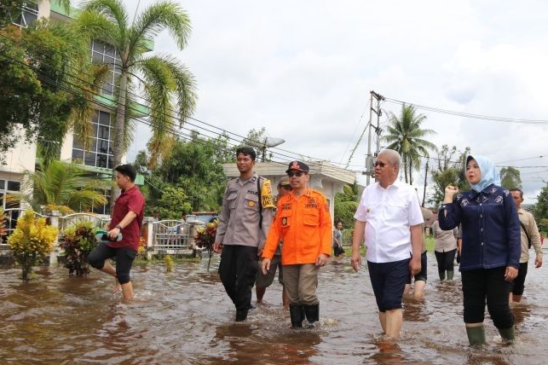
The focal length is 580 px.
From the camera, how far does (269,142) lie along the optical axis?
119 ft

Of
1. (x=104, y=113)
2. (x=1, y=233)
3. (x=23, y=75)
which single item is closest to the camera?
(x=1, y=233)

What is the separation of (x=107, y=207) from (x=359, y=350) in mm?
29440

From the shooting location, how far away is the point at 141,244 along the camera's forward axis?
15498 mm

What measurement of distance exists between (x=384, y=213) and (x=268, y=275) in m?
2.64

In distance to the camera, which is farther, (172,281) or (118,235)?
(172,281)

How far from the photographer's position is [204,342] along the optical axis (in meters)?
5.50

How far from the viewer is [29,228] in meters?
9.62

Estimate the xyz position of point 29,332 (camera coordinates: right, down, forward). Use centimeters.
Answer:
(-234, 143, 562)

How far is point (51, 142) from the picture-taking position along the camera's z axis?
17.5m

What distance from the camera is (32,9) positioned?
1677 centimetres

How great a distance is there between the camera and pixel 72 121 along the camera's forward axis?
17.1m

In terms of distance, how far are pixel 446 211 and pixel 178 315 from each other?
344cm

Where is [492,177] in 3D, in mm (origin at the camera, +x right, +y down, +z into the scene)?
(1956, -42, 5214)

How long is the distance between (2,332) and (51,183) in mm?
14171

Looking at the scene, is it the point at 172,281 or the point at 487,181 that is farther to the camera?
the point at 172,281

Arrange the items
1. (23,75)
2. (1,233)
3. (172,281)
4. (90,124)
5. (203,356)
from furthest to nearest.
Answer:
(90,124)
(23,75)
(172,281)
(1,233)
(203,356)

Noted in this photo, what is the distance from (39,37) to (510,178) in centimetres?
6560

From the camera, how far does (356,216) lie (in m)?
5.71

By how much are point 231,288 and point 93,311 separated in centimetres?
177

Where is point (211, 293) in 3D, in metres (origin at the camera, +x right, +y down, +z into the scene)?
(-0.99, 1.78, 9.34)

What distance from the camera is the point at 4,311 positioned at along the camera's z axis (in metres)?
6.70

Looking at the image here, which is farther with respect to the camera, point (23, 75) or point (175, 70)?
point (175, 70)
